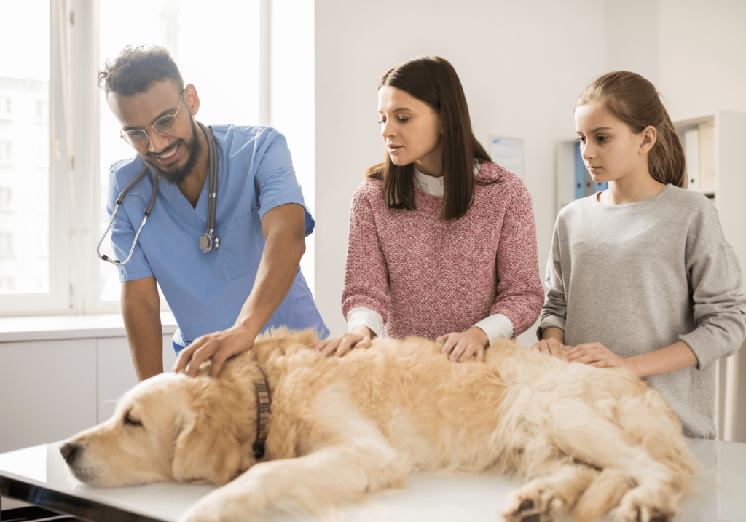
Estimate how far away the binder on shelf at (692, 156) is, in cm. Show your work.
Edge pixels: (691, 129), (692, 190)
Actual size ≈ 38.3 cm
Size in the image = sqrt((692 - 691)^2 + (190 - 129)^2) = 61 px
Focal length ≈ 540 px
Distance from the camera = focal length * actual size / size in the image = 540 * 38.3 / 61 = 339.0 cm
